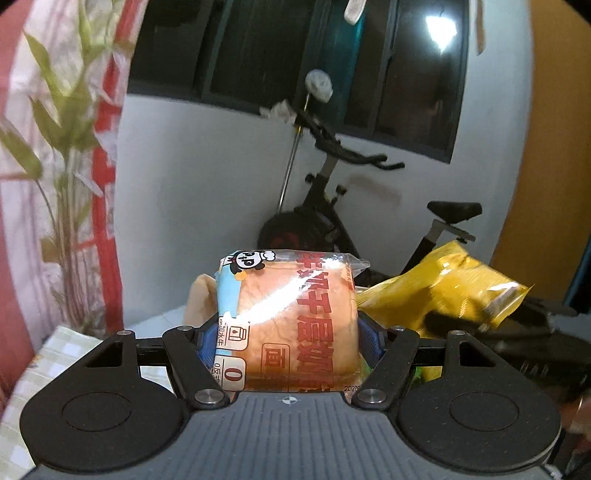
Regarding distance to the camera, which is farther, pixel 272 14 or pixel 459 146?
pixel 272 14

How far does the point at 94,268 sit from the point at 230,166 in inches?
34.62

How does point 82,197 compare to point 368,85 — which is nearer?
point 82,197

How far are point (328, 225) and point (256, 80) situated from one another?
0.920 m

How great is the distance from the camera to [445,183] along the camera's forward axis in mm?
1166

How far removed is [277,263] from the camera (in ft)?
0.499

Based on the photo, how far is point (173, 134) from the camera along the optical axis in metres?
0.960

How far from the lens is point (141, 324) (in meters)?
1.136

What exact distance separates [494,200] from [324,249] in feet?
2.852

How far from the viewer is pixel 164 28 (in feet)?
2.730

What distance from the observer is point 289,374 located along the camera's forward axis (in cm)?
11.9

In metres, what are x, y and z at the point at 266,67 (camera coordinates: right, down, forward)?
(-0.141, -1.063, 1.361)

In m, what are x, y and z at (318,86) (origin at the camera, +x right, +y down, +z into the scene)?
(0.171, -0.976, 1.441)

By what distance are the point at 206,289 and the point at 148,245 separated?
0.915m

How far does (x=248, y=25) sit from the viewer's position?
1153mm

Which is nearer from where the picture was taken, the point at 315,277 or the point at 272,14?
the point at 315,277

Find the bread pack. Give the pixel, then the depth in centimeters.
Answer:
(286,321), 13.2 centimeters

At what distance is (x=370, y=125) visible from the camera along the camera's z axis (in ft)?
4.772
